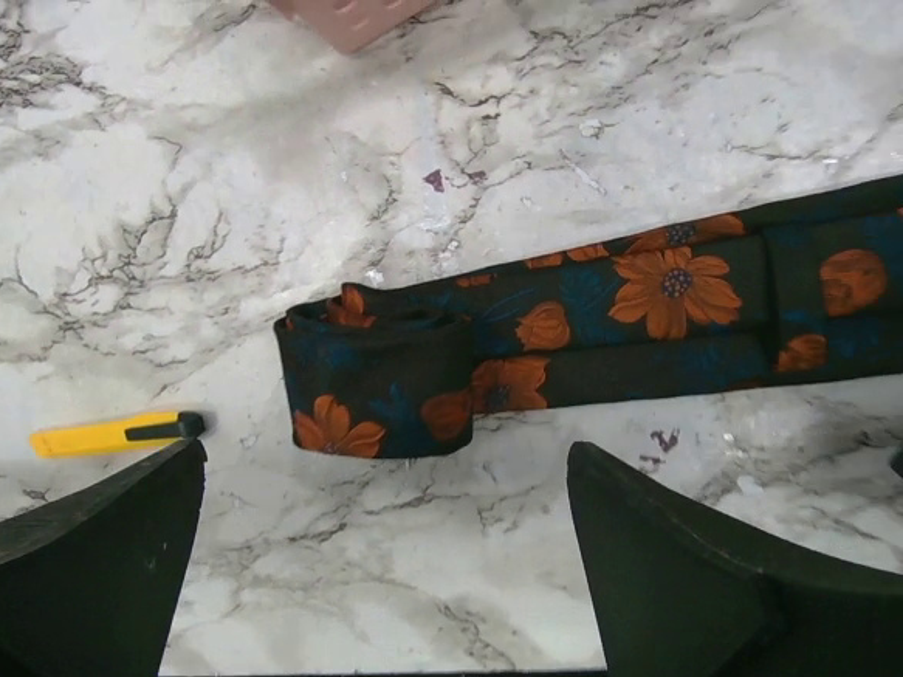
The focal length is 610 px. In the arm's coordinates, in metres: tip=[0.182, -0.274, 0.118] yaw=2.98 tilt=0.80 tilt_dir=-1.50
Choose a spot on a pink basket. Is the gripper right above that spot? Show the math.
Pink basket: pixel (350, 24)
Going straight down, the gripper lands at: (431, 417)
Offset right in the picture ~ -0.034 m
Offset up in the picture ~ 0.140 m
Picture right, in the arm's axes = (cos(yaw), sin(yaw)) = (cos(2.98), sin(2.98)) = (-0.987, 0.161)
Picture up, in the arm's axes = (-sin(yaw), cos(yaw)) = (-0.161, -0.987)
Move = offset right * picture right + offset up * picture up = -0.034 * (-0.987, 0.161) + 0.140 * (-0.161, -0.987) = (0.011, -0.144) m
Target = tip + move = (0.182, -0.274) + (0.011, -0.144) = (0.193, -0.418) m
Distance to move = sqrt(0.011**2 + (-0.144)**2) = 0.144 m
Lined up (within 0.02 m)? 0.144 >= 0.02, so no
